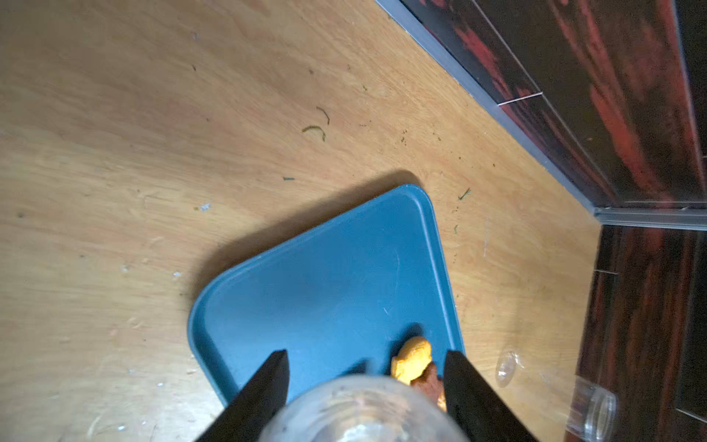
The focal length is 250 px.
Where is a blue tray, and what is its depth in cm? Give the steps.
Location: (350, 289)
Edge pixels: (187, 332), (446, 273)
Size in pixels = sqrt((446 - 187)**2 + (332 - 273)**2) = 266 px
Real size ~ 23.3 cm
Depth = focal length * real size / size in pixels = 250 * 23.3 / 266 = 21.9 cm
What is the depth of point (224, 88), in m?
0.158
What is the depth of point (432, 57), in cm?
25.8
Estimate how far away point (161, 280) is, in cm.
14.6
